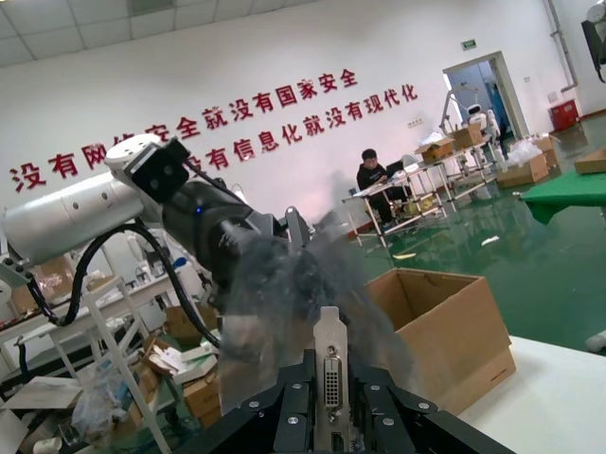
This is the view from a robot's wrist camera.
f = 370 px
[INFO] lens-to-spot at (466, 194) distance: 518 centimeters
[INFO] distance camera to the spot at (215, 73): 485 centimeters
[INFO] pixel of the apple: no apple visible
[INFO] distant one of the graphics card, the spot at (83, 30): the spot at (83, 30)
